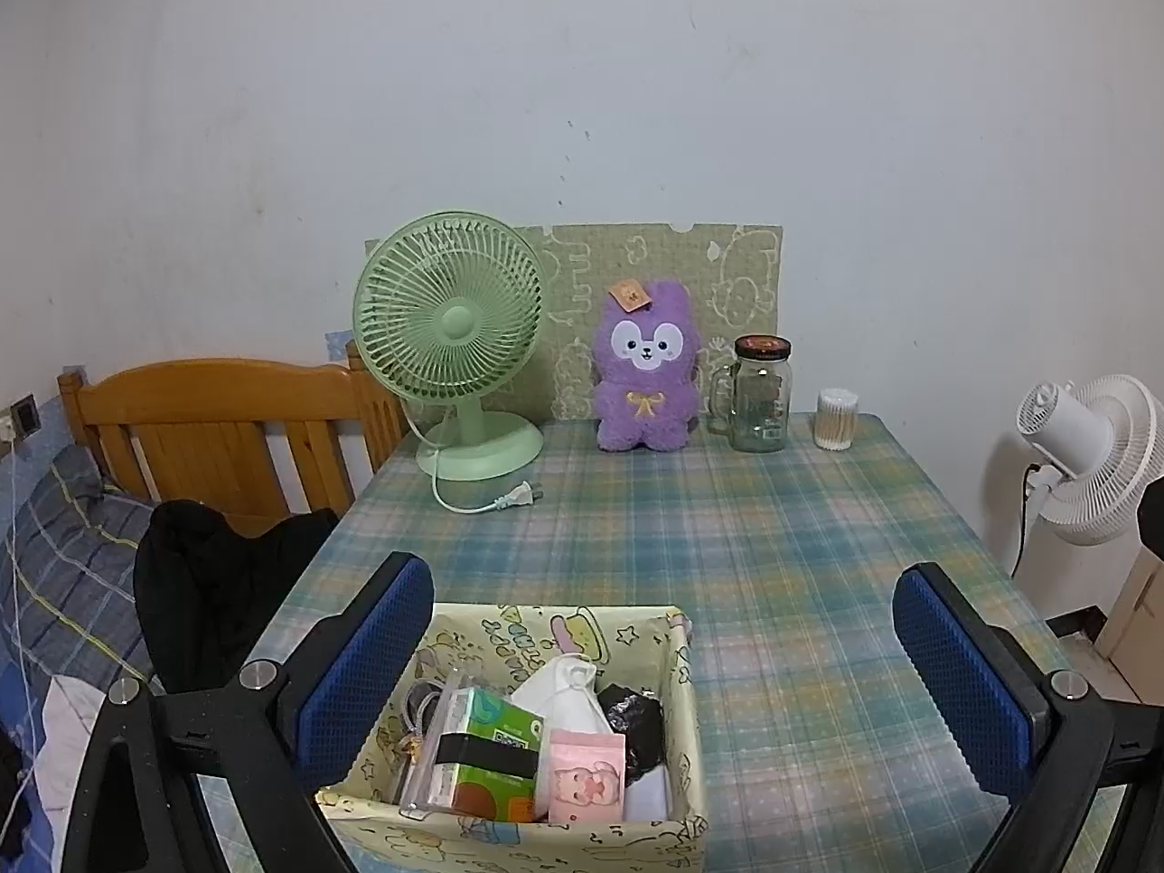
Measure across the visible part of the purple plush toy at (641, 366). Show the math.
Physical size ~ 12.4 cm
Opposite edges: (597, 367), (693, 365)
Size in the image = sqrt((693 - 597)**2 + (367 - 365)**2) = 96 px
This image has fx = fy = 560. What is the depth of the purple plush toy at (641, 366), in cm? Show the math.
Depth = focal length * physical size / size in the image = 560 * 12.4 / 96 = 72.3 cm
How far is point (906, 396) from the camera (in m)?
0.828
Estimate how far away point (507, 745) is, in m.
0.246
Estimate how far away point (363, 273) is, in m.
0.492
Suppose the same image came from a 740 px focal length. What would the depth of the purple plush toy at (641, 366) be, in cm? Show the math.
Depth = focal length * physical size / size in the image = 740 * 12.4 / 96 = 95.6 cm
